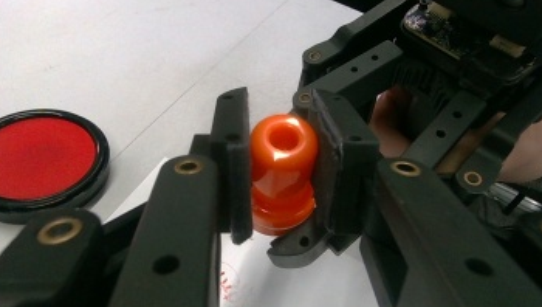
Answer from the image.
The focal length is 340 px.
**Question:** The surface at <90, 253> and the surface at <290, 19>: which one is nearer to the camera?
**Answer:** the surface at <90, 253>

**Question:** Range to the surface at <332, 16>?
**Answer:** approximately 42.3 cm

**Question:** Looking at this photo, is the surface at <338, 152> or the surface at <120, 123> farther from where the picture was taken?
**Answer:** the surface at <120, 123>

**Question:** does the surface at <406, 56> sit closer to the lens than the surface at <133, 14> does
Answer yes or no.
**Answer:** yes

